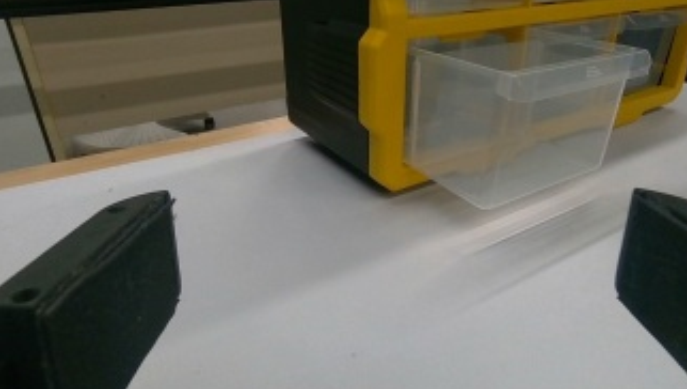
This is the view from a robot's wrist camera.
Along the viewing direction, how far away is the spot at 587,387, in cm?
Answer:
19.0 centimetres
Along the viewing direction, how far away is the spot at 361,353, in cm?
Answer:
20.7 centimetres
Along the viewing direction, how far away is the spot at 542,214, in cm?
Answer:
30.9 centimetres
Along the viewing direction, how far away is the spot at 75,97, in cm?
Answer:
117.8 centimetres
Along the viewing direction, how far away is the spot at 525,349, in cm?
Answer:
20.8 centimetres
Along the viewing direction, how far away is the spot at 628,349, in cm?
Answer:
20.7 centimetres
